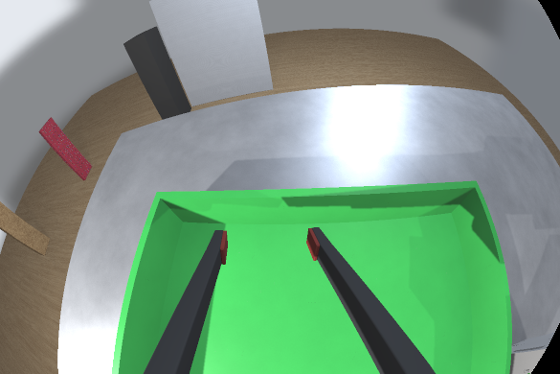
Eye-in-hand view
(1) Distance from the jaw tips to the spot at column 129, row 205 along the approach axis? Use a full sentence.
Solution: Along the tool axis, the spot at column 129, row 205 sits beyond the tool tip by 0.111 metres.
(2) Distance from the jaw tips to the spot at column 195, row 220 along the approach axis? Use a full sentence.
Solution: Along the tool axis, the spot at column 195, row 220 sits beyond the tool tip by 0.070 metres.
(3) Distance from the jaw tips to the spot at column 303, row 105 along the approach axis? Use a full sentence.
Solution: Along the tool axis, the spot at column 303, row 105 sits beyond the tool tip by 0.195 metres.
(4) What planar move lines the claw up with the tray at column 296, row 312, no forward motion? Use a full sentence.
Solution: The horizontal and vertical correction to target the tray at column 296, row 312 is 0.022 metres to the right and 0.065 metres down.
